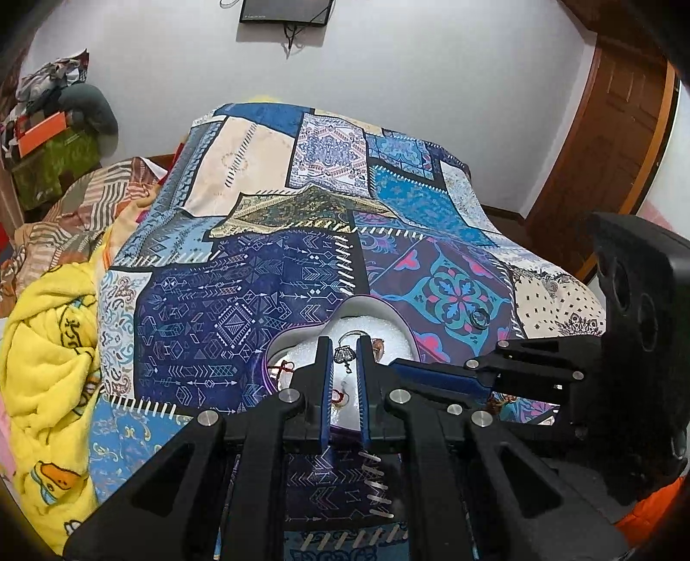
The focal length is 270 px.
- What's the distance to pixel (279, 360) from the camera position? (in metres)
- Maybe 0.150 m.
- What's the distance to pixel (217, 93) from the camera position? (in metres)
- Maybe 0.953 m.
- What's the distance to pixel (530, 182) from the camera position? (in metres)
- Maybe 1.709 m.
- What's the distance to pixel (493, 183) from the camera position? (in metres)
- Maybe 1.683 m.
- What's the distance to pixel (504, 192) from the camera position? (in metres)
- Maybe 1.764 m.
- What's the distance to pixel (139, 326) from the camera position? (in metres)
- Maybe 0.179 m.
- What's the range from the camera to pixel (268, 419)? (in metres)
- It's 0.067 m away.
